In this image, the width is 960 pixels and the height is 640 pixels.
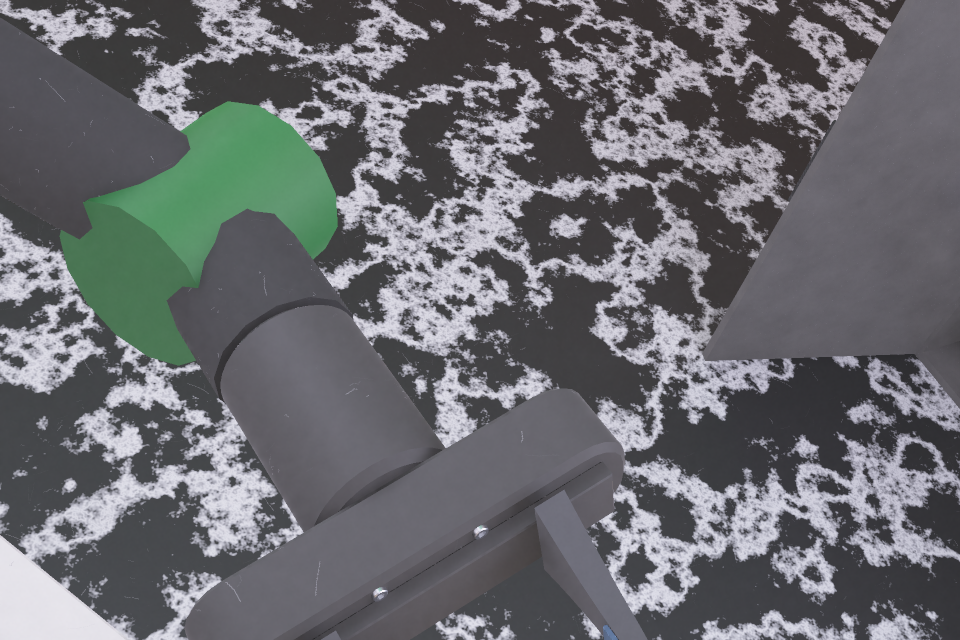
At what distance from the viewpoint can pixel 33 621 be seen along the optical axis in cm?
71.2

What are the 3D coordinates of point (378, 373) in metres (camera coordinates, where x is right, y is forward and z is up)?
(-0.032, 0.407, -0.017)

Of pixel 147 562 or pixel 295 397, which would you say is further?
pixel 147 562

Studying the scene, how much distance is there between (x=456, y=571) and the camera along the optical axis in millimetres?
370

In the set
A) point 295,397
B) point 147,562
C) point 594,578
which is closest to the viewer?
point 594,578

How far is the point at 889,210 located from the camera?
1.678 m

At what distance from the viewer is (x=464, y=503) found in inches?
14.71

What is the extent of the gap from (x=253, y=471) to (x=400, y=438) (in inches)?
48.10

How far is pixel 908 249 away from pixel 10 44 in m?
1.522

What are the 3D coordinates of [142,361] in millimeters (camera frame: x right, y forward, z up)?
(-431, 1638, -53)

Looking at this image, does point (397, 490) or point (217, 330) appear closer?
point (397, 490)

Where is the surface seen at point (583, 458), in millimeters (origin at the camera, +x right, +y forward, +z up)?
(31, 380, -41)

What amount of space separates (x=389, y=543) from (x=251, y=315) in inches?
3.71

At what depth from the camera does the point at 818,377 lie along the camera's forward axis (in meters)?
1.900

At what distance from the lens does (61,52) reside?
1.975m

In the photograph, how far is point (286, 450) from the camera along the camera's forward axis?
15.46 inches

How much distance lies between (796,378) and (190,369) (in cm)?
87.2

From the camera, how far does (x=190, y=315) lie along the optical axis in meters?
0.432

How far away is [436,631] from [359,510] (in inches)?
45.45

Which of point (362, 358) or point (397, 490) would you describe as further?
point (362, 358)

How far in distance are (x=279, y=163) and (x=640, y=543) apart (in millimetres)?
1251

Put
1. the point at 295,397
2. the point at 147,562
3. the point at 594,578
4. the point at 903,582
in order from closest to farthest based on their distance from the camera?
the point at 594,578, the point at 295,397, the point at 147,562, the point at 903,582

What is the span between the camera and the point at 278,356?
1.330 feet
